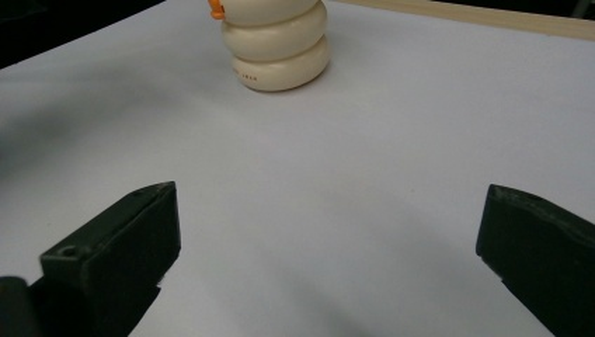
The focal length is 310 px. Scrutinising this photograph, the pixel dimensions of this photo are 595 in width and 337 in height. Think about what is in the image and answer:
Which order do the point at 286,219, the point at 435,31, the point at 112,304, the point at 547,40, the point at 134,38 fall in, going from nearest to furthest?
the point at 112,304 → the point at 286,219 → the point at 547,40 → the point at 435,31 → the point at 134,38

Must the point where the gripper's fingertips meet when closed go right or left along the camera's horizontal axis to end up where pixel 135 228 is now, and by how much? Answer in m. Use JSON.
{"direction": "left", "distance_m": 0.045}

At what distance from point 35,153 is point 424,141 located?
362 mm

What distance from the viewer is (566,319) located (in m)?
0.065

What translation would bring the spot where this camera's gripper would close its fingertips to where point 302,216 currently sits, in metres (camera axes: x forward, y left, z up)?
(0.087, 0.005, -0.025)

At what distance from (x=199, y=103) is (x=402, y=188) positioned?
220mm

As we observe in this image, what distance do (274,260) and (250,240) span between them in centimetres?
2.2

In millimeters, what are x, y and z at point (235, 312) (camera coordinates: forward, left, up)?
(165, 34, -78)

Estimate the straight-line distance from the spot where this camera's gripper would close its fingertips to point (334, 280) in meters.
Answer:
0.079

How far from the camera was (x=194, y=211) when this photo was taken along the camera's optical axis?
0.219 m

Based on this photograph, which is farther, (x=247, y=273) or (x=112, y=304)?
(x=247, y=273)

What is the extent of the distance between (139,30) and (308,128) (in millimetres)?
396

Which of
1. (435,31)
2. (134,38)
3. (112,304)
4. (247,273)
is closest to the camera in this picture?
(112,304)

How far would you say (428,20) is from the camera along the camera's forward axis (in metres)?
0.359

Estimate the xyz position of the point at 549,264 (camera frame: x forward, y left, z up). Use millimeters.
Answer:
(68, -56, -22)

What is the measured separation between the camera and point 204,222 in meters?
0.211

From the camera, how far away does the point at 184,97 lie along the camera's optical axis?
1.072 feet

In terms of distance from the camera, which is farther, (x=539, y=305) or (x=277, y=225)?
(x=277, y=225)

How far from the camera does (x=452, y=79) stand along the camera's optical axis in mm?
273

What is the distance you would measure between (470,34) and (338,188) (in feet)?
0.814

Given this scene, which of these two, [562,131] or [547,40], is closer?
[562,131]

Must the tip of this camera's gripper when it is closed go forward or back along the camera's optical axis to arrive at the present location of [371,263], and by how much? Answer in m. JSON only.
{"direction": "forward", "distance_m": 0.058}

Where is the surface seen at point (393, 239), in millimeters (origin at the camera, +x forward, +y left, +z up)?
(178, -56, -41)

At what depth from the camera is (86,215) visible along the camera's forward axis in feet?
0.767

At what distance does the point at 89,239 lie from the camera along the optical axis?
0.197 feet

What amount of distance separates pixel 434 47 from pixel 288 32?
0.161m

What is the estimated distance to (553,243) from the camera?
2.62 inches
